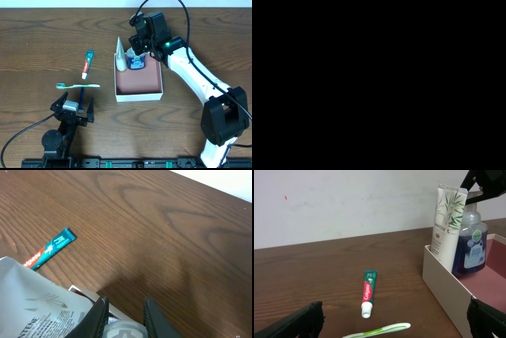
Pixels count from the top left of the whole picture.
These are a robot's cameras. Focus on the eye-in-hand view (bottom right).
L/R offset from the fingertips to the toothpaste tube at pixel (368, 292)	Left by 50 millimeters
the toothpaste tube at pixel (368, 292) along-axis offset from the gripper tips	180 millimeters
